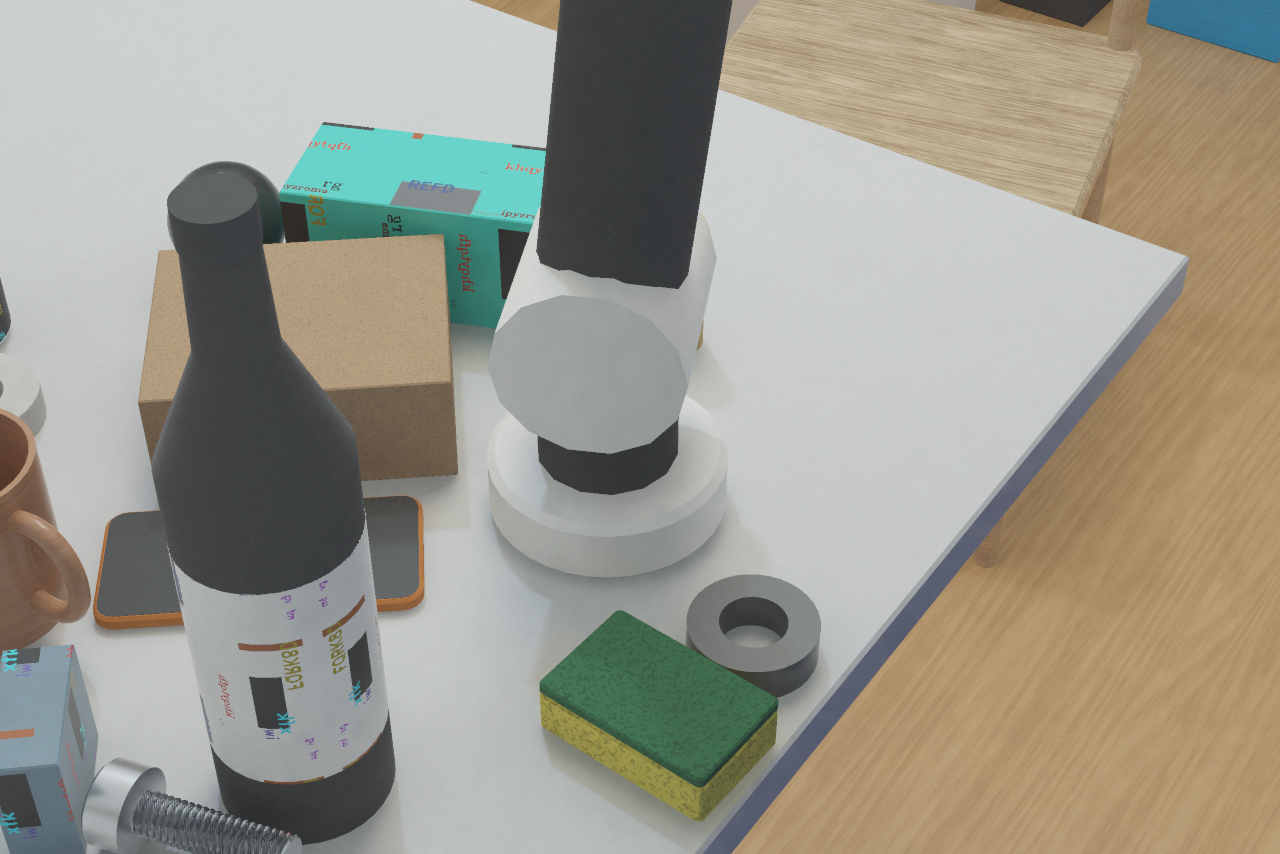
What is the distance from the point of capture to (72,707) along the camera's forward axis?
0.822 m

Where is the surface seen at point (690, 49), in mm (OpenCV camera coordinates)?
(20, -151, 788)

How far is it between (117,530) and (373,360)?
0.490ft

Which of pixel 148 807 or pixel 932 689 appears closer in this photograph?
pixel 148 807

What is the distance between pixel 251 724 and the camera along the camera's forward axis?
781 mm

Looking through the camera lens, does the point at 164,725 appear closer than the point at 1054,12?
Yes

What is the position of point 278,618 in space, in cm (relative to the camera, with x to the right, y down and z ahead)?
(-13.6, 7.2, 74.1)

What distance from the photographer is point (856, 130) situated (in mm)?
2070

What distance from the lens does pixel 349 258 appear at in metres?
1.042

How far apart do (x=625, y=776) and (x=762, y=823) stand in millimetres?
1136

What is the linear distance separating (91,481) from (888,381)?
1.380 ft

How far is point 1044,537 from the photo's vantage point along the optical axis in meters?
2.267

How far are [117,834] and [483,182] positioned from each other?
0.423 m

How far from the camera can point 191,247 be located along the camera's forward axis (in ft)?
2.160

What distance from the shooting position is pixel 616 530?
928mm

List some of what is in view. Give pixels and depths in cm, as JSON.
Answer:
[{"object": "bottle", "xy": [268, 543], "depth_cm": 71.6}, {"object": "mug", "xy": [32, 547], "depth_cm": 89.1}]

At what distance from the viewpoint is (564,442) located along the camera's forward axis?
906 millimetres

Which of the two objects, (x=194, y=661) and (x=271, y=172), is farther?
(x=271, y=172)
